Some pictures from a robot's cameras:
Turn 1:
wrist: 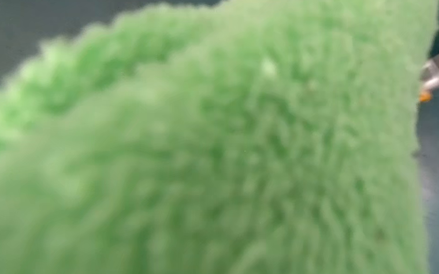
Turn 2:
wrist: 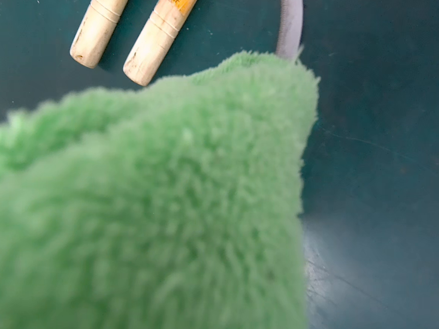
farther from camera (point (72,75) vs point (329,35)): point (72,75)
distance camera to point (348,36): 0.181 metres
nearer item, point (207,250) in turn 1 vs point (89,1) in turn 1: point (207,250) in turn 1
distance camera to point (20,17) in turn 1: 0.278 metres
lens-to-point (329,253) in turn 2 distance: 0.201 metres
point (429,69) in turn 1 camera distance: 0.140 metres
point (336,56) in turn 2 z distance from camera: 0.184 metres
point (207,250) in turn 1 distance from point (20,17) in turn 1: 0.275 metres
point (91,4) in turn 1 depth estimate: 0.241 metres
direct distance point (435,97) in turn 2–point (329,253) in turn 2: 0.120 metres
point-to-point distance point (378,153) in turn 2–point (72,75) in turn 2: 0.282 metres
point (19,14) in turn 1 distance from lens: 0.278 metres
